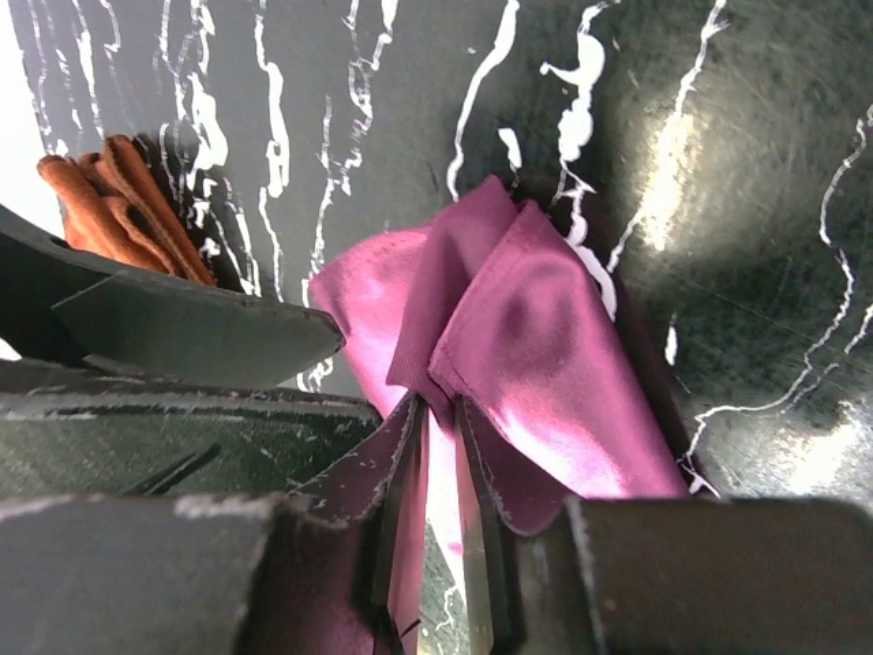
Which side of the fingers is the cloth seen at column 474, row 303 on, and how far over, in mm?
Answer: 10 mm right
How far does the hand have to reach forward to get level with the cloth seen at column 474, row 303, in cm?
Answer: 1.5 cm
